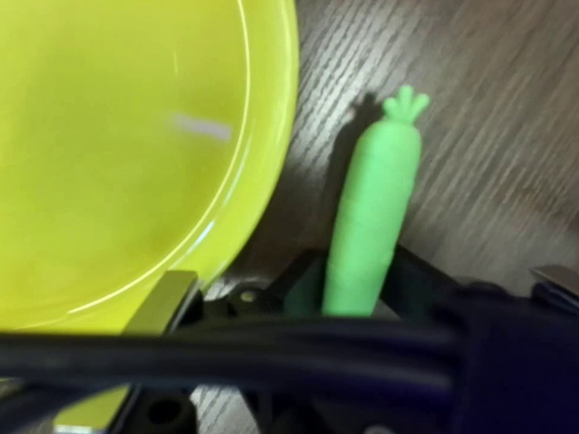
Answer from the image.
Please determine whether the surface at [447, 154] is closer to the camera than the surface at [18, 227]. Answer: Nope.
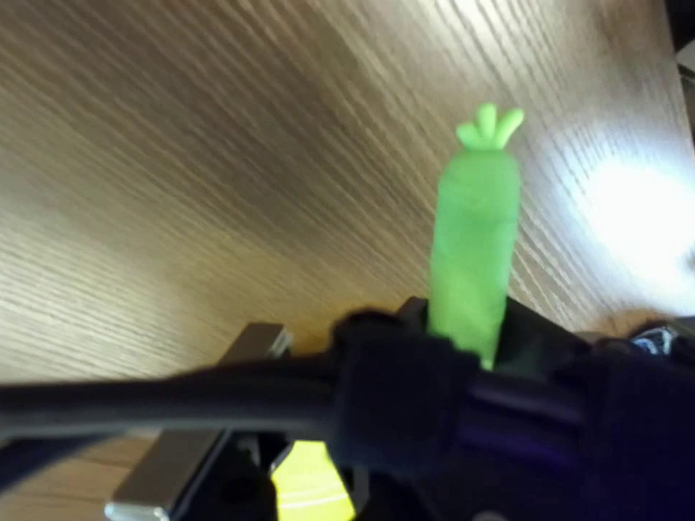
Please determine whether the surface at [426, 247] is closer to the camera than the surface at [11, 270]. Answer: Nope.
